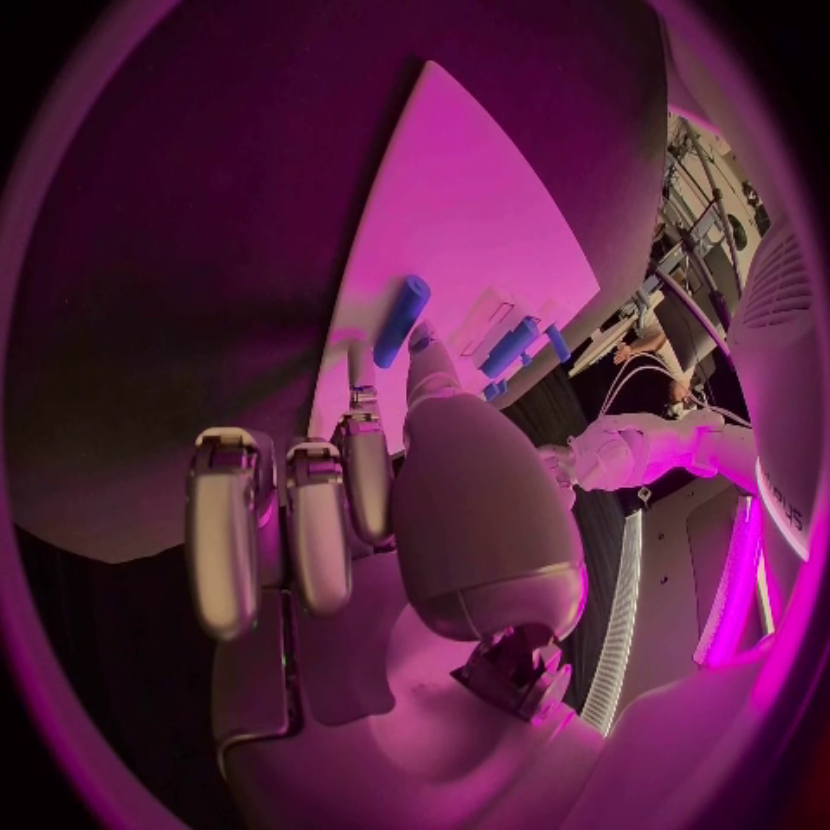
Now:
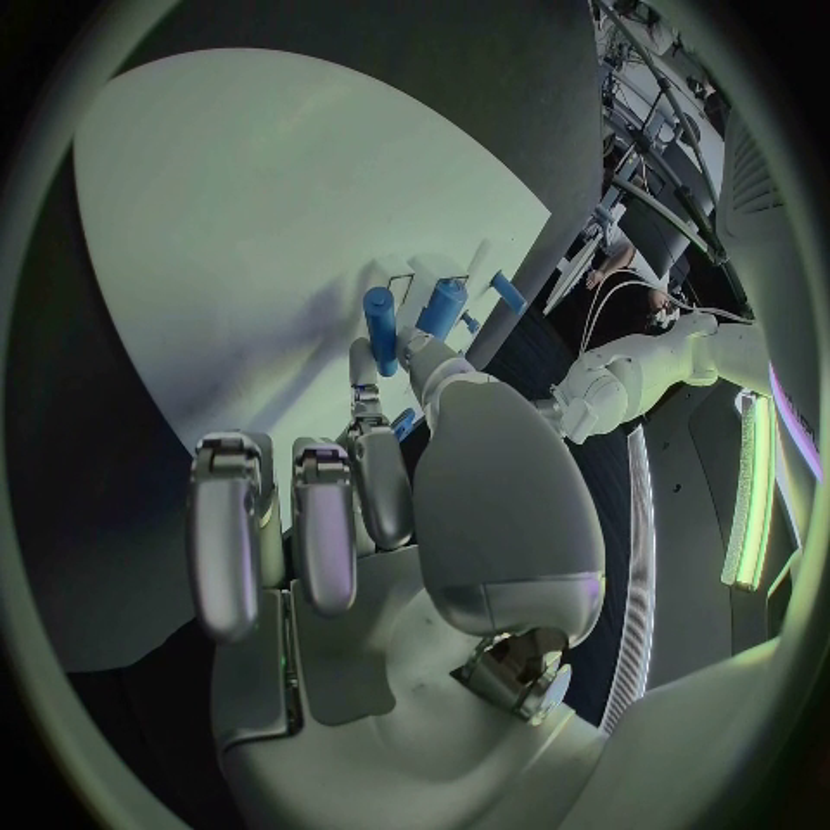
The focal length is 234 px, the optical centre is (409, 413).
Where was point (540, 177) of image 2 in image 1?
[600, 259]
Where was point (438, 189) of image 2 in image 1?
[541, 253]
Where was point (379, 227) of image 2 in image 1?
[504, 265]
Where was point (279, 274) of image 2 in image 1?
[449, 266]
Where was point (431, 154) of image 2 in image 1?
[546, 231]
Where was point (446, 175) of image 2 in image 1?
[548, 246]
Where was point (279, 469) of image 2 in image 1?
hidden
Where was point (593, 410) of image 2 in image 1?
[603, 464]
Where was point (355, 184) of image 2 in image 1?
[506, 234]
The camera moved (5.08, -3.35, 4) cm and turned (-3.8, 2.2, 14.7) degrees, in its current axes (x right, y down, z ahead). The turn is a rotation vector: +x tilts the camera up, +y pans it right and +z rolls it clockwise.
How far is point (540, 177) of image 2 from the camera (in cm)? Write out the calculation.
Match in image 1: (600, 259)
Lens distortion: too large to triangulate
Depth by eye ~ 15.9 cm
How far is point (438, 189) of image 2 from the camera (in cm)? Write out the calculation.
Match in image 1: (541, 253)
Lens distortion: too large to triangulate
Depth by eye ~ 10.3 cm
